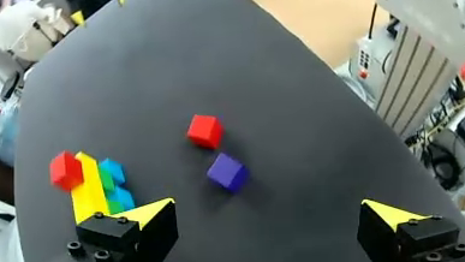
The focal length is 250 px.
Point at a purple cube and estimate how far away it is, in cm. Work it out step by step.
Position in the image: (228, 172)
Edge pixels: (214, 163), (243, 182)
Apparent size = √((243 - 214)² + (182 - 163)²) = 35 px
Real size ≈ 3.9 cm
Distance from the camera = focal length · real size / apparent size = 250 · 3.9 / 35 = 27.9 cm
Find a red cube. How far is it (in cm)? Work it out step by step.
Position in the image: (204, 132)
Edge pixels: (189, 125), (221, 136)
Apparent size = √((221 - 189)² + (136 - 125)²) = 34 px
Real size ≈ 4.2 cm
Distance from the camera = focal length · real size / apparent size = 250 · 4.2 / 34 = 30.9 cm
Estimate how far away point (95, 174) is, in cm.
24.5
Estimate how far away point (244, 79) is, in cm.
36.4
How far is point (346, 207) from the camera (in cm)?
25.2
